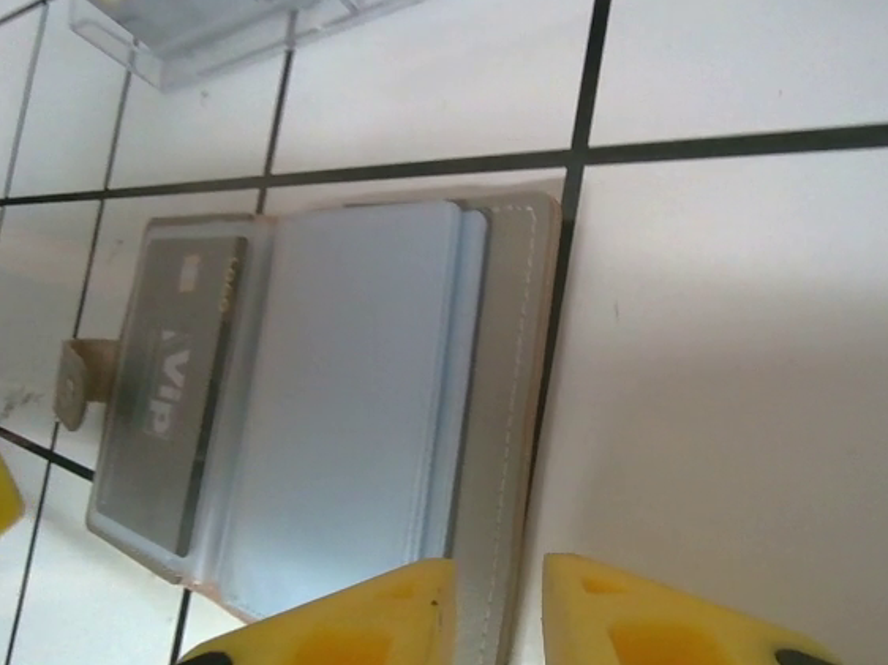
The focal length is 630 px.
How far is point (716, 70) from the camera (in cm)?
10.8
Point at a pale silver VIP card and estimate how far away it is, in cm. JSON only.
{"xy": [176, 340], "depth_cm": 17.7}
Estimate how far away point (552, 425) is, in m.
0.117
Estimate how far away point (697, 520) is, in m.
0.100
